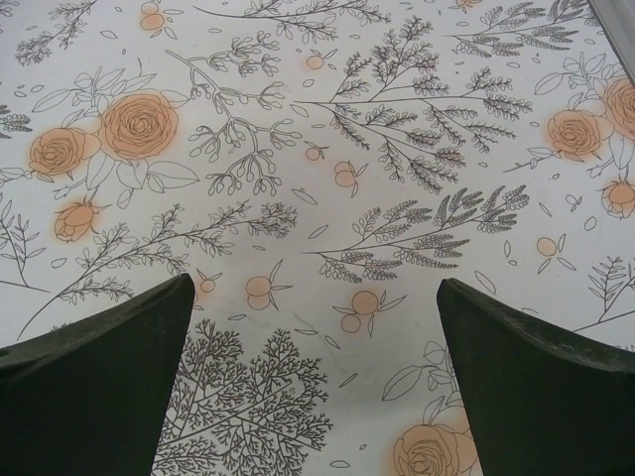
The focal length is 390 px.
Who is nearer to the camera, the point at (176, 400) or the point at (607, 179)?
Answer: the point at (176, 400)
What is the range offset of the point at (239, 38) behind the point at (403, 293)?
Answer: approx. 0.039 meters
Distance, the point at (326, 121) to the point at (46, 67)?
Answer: approx. 0.153 meters
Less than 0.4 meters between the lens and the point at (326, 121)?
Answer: yes
